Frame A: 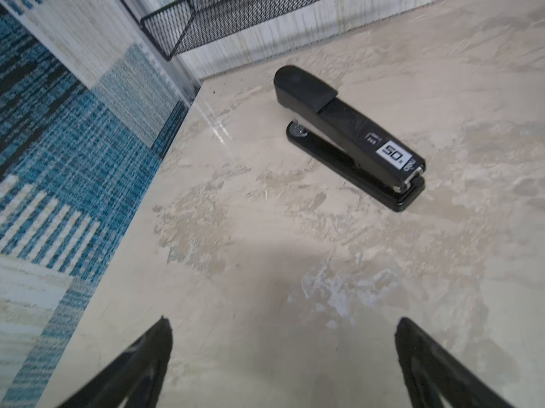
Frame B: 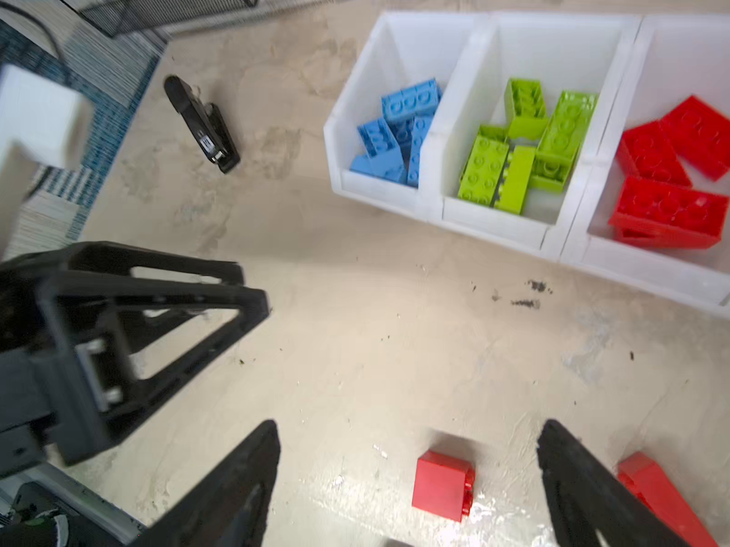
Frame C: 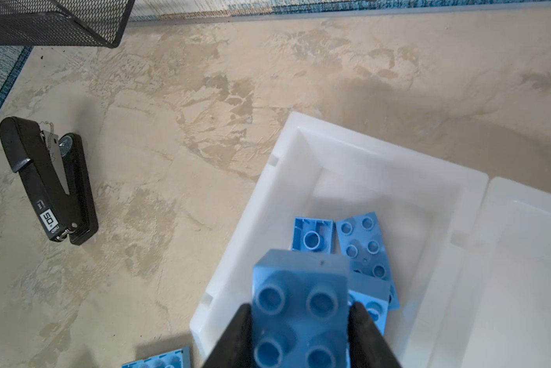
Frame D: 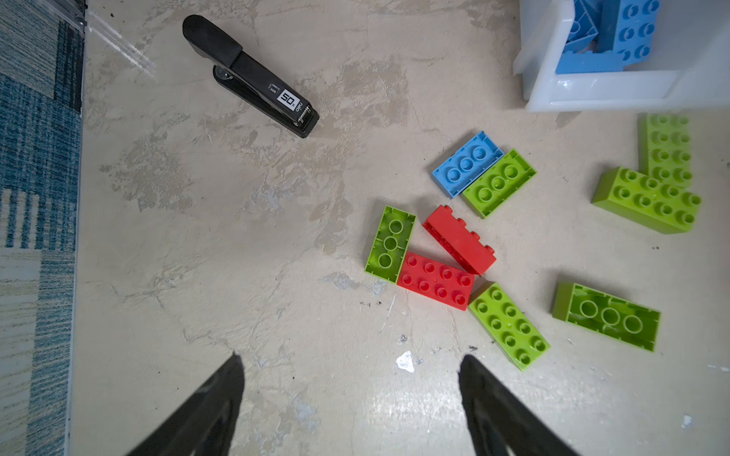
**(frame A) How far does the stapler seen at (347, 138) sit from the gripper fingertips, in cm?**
Approximately 12.9 centimeters

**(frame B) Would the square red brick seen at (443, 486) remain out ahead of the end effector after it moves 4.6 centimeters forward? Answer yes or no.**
Yes

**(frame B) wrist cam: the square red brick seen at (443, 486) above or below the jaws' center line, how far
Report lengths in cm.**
Down by 15.4 centimeters

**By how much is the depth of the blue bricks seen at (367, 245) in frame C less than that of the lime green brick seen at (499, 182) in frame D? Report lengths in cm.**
6.0 centimeters

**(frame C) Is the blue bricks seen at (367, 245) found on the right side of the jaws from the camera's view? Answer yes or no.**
Yes

